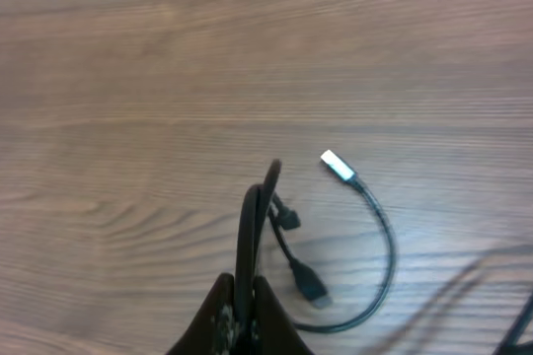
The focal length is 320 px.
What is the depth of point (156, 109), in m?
0.341
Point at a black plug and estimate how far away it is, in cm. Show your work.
Position in the image: (310, 285)
Endpoints: (299, 290), (318, 277)
Span in pixels = sqrt((318 - 299)^2 + (290 - 277)^2) = 23 px
True span: about 1.9 cm
Depth = focal length * true span / span in pixels = 320 * 1.9 / 23 = 26.4 cm
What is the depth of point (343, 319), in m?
0.237
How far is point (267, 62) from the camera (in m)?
0.330
